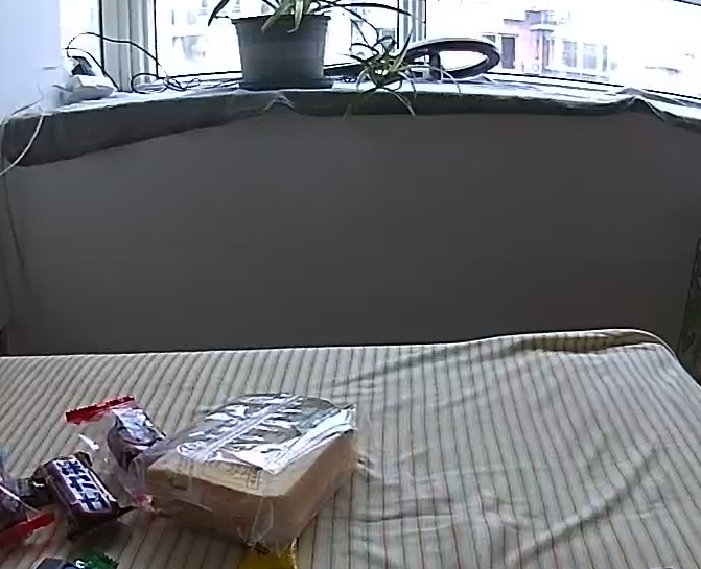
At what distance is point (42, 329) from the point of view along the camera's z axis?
97.2 centimetres

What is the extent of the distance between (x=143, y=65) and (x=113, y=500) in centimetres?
131.9

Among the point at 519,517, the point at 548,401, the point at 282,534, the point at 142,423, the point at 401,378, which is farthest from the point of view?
the point at 401,378

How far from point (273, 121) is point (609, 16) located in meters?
1.146

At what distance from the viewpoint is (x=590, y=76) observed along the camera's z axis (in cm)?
158.1

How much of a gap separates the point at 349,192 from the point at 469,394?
0.498 metres

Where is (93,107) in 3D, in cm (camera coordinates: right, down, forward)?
(-37.4, -27.3, 87.6)

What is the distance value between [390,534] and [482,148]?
0.668 metres

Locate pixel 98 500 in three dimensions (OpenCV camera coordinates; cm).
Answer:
(-13.7, 11.3, 31.6)

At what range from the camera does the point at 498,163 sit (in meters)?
0.886

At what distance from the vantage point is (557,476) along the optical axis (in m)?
0.358

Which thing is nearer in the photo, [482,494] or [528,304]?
[482,494]

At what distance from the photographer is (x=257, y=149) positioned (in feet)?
2.880

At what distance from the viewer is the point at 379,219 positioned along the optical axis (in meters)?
0.909

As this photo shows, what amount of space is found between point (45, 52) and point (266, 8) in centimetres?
45.0

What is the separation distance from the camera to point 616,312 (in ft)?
3.173

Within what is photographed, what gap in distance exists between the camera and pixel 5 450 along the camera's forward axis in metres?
0.384

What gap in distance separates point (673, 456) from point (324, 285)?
25.00 inches

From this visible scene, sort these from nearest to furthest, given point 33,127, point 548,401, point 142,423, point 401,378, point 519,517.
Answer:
point 519,517
point 142,423
point 548,401
point 401,378
point 33,127

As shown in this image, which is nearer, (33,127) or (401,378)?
(401,378)

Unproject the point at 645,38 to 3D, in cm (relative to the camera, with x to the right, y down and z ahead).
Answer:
(78.9, -70.0, 154.2)

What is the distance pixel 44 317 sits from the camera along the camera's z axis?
3.165 feet
